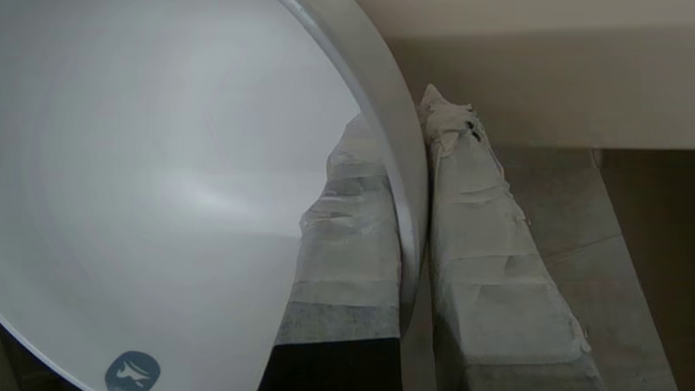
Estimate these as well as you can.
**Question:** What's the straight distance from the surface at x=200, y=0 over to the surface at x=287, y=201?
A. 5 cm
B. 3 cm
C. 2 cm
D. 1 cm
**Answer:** A

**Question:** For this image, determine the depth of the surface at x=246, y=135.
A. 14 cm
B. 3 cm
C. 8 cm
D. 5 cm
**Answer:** A

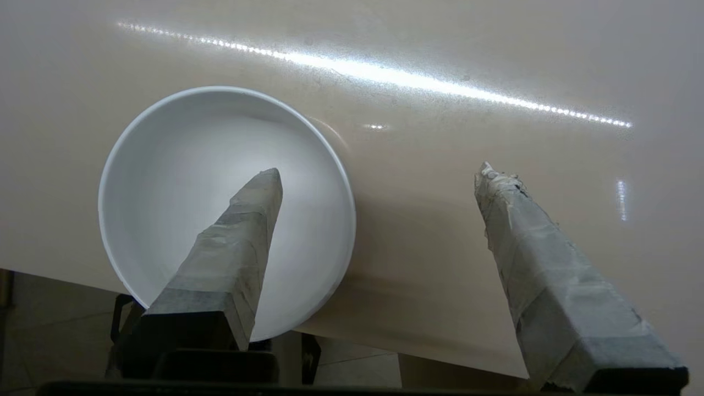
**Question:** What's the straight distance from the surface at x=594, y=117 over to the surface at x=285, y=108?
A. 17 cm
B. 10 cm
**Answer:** A

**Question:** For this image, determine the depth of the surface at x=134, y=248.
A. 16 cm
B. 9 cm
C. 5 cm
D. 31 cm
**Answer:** A

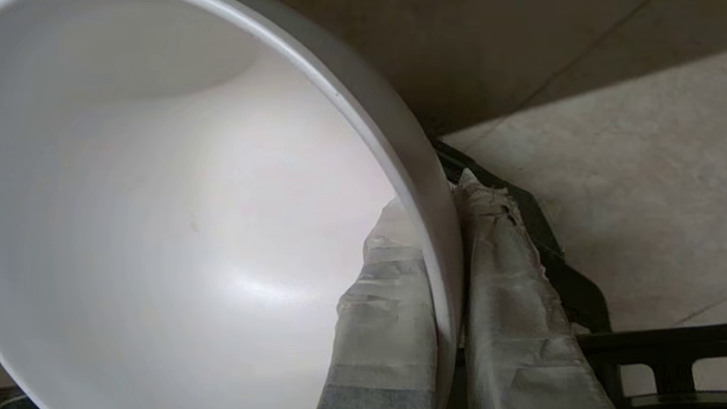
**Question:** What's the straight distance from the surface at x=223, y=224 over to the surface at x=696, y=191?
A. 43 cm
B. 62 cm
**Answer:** B

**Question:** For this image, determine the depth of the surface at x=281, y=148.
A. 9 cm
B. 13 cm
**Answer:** B

